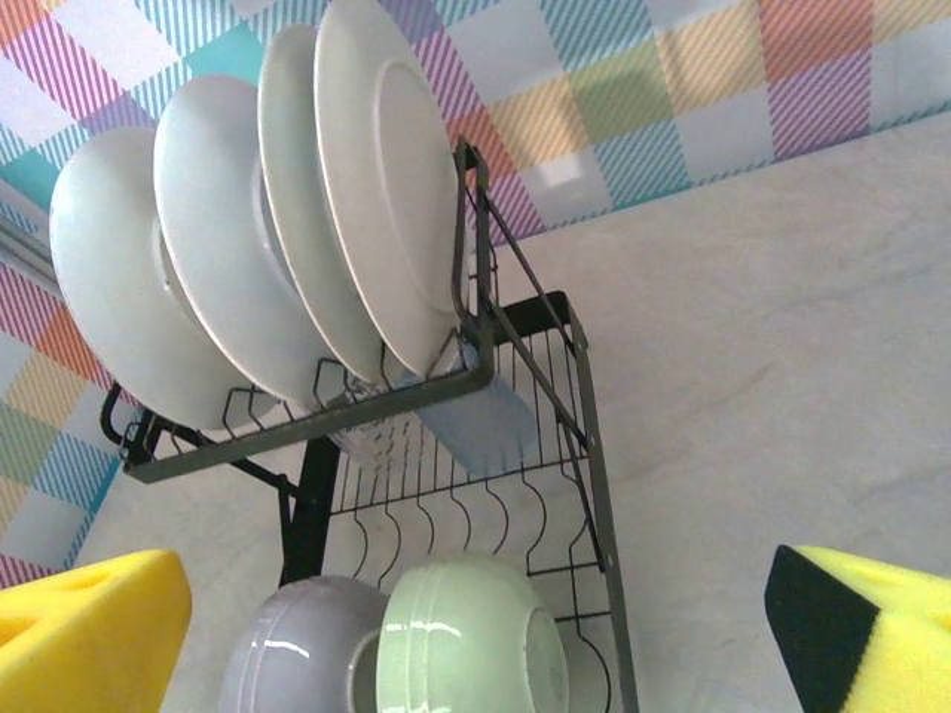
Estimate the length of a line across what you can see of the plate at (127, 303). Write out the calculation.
Actual size ≈ 16.5 cm
Edge pixels: (82, 146), (190, 426)
Size in pixels = √((190 − 82)² + (426 − 146)²) = 300 px
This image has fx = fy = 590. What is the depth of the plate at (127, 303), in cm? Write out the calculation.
Distance = focal length × actual size ÷ size in pixels = 590 × 16.5 ÷ 300 = 32.5 cm
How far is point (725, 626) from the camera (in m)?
0.397
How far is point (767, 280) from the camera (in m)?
0.534
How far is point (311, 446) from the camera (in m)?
0.582
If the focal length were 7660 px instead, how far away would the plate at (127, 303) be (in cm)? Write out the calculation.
Distance = focal length × actual size ÷ size in pixels = 7660 × 16.5 ÷ 300 = 421.3 cm
